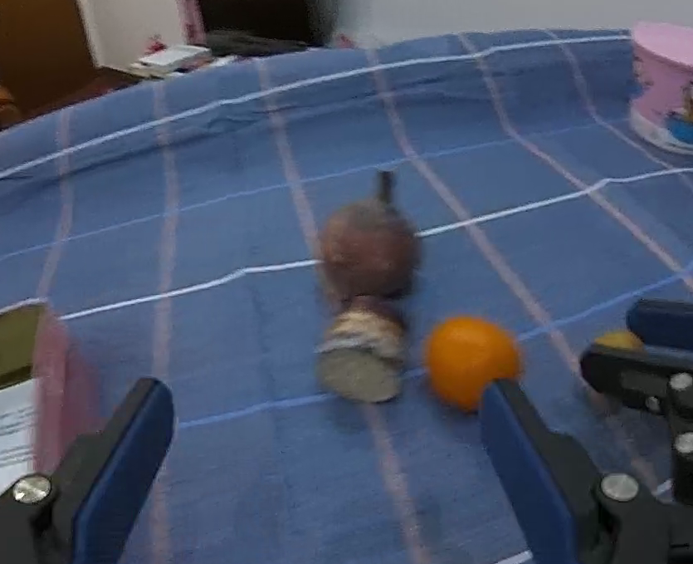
Question: which one is more distant pixel column 286, row 12 or pixel column 609, row 149
Use a full sentence.
Answer: For pixel column 286, row 12 versus pixel column 609, row 149, the deeper object is pixel column 286, row 12.

Question: Depth reading at pixel column 470, row 37? Roughly is fine. Use a full sentence.
Answer: From the viewpoint of this photo, pixel column 470, row 37 is 40 centimeters away.

Question: Which is closer: pixel column 413, row 478, pixel column 459, row 249? Use a full sentence.
Answer: Between pixel column 413, row 478 and pixel column 459, row 249, the one closer to the camera is pixel column 413, row 478.

Question: distance camera pixel column 150, row 298
Roughly is fine. Use a full sentence.
Answer: In camera coordinates, pixel column 150, row 298 has a depth of 27 centimeters.

Question: Compute the depth of pixel column 162, row 159 in camera coordinates. Roughly is fine. Use a full sentence.
Answer: Along the camera's viewing axis, pixel column 162, row 159 is 36 centimeters out.

Question: need distance pixel column 150, row 298 to pixel column 286, row 12
Roughly is fine. Use a full sentence.
Answer: The straight-line distance between pixel column 150, row 298 and pixel column 286, row 12 is 155 centimeters.

Question: Judging from the image, how far is pixel column 413, row 478 from pixel column 162, row 159? Roughly is fine. Use a full sentence.
Answer: The vector from pixel column 413, row 478 to pixel column 162, row 159 has a length of 30 centimeters.

